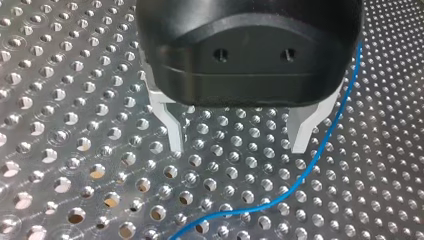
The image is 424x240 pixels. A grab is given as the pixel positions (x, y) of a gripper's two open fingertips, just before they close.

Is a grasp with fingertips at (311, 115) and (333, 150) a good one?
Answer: Yes

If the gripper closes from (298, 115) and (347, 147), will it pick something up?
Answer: Yes

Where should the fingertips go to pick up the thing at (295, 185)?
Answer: [[307, 126], [332, 148]]

